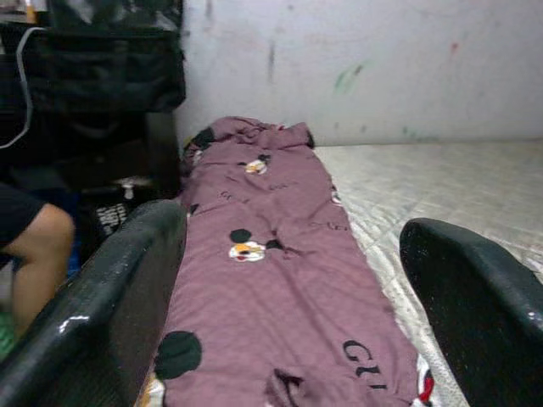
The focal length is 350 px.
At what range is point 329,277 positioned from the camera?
2.134 ft

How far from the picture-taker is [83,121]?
3.021 feet

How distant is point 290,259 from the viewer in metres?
0.705

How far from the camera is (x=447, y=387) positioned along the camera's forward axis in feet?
1.547

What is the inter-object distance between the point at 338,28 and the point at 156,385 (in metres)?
1.226

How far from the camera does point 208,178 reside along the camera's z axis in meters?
1.044

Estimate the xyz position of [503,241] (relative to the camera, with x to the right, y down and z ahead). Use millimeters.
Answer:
(520, 87, 784)

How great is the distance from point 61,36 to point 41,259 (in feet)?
1.789

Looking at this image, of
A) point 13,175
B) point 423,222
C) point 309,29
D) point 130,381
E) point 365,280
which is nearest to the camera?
point 130,381

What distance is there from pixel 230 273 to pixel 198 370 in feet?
0.714

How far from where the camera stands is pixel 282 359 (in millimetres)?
496

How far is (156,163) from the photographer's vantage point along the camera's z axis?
1.057 m

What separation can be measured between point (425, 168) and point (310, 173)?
0.428 meters

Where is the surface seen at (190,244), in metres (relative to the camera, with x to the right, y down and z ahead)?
(-0.186, 0.092, 0.767)

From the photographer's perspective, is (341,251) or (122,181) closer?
(341,251)

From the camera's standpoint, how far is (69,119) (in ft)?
3.000

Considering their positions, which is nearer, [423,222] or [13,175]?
[423,222]

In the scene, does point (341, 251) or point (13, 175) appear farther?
point (13, 175)

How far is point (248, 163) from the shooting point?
1.120 m

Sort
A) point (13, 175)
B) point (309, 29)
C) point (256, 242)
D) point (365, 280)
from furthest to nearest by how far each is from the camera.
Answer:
1. point (309, 29)
2. point (13, 175)
3. point (256, 242)
4. point (365, 280)

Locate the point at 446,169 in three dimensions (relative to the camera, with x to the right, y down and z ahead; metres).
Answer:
(0.587, -0.116, 1.179)

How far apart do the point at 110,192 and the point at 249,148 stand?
0.469 meters

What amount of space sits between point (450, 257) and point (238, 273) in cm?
62.2
